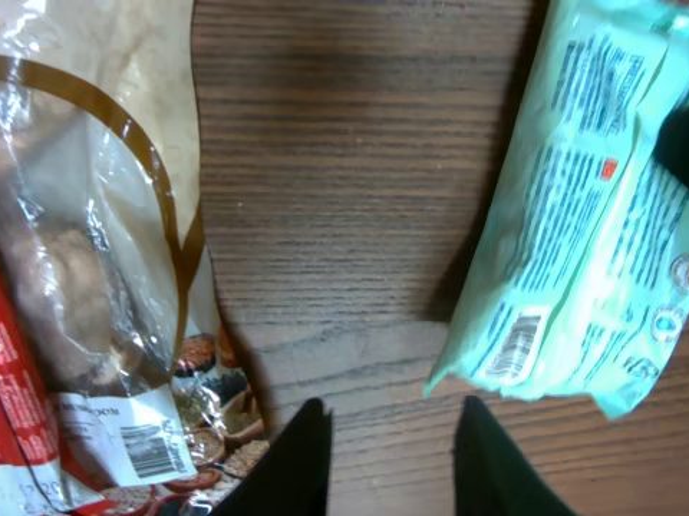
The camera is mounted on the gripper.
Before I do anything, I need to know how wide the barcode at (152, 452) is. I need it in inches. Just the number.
0.6
